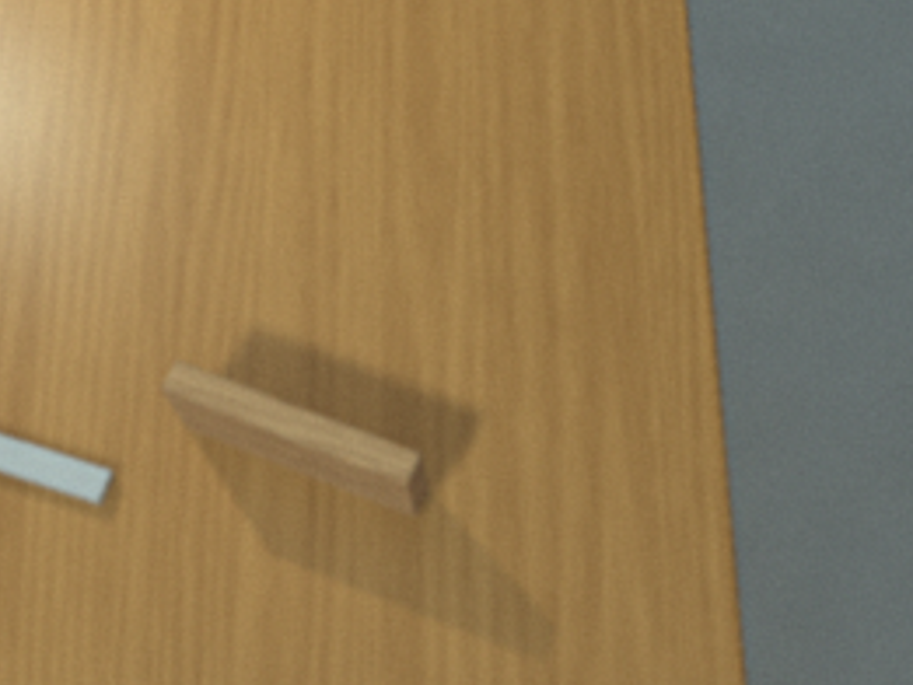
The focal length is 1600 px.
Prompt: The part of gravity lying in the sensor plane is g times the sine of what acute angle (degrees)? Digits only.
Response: 21

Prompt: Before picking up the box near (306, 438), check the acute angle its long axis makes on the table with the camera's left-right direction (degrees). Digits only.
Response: 23

